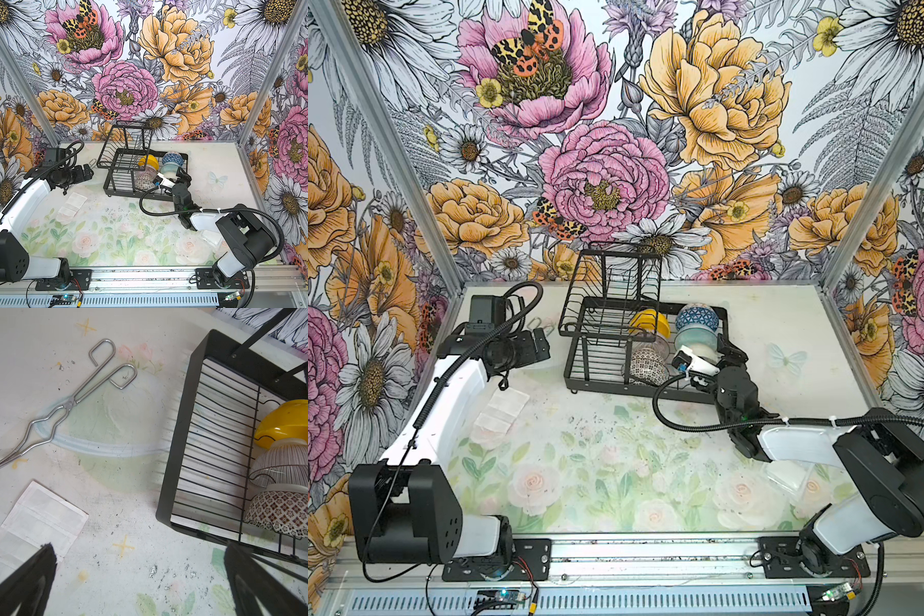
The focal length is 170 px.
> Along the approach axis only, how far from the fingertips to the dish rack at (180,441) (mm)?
175 mm forward.
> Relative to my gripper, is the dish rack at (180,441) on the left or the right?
Right, I think.
